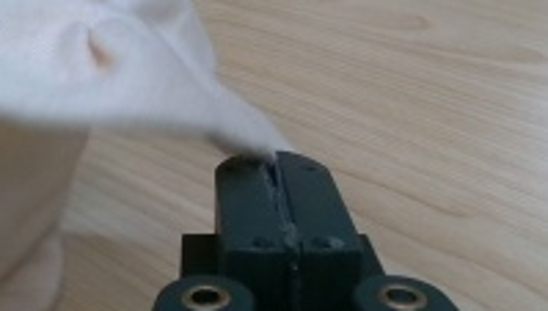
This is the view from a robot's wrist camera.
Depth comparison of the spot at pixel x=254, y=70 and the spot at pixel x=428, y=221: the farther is the spot at pixel x=254, y=70.
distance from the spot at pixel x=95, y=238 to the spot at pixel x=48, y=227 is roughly 2 cm
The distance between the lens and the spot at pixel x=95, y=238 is 19 cm.
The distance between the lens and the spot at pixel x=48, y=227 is 18 cm.
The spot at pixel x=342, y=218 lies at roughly 9 cm from the camera.
